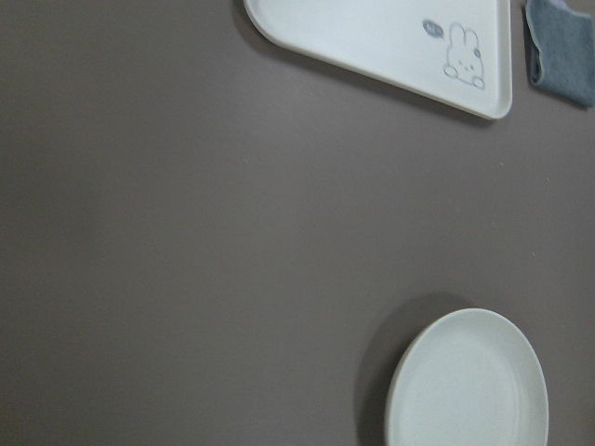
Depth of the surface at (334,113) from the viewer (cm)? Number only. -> 37.8
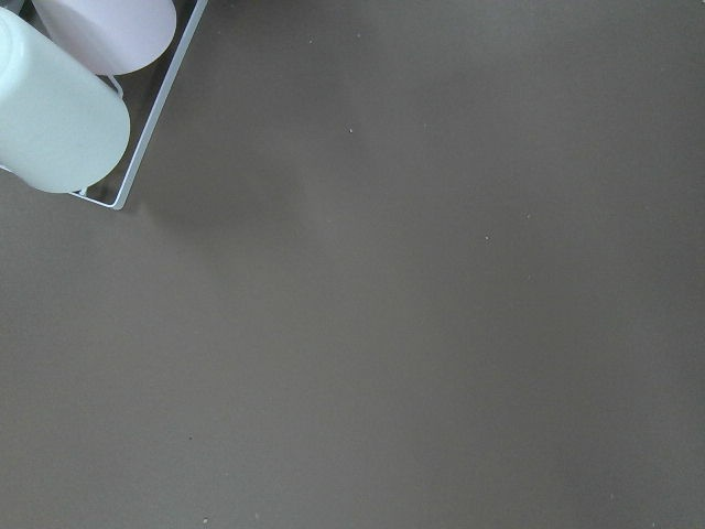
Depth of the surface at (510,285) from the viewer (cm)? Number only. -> 41.0
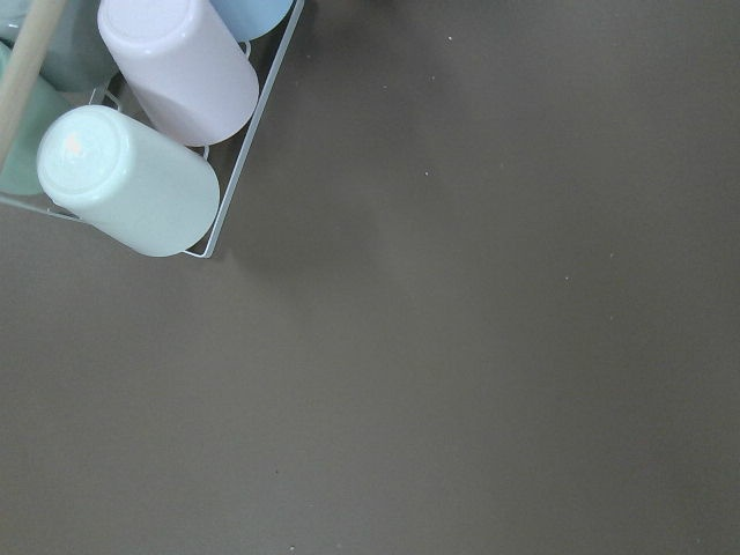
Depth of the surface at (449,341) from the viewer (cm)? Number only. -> 42.4
